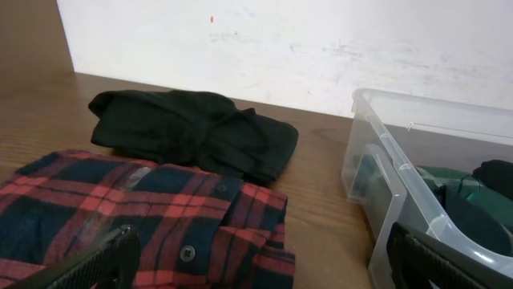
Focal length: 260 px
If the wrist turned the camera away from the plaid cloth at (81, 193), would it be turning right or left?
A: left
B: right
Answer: B
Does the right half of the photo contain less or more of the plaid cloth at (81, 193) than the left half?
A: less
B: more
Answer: A
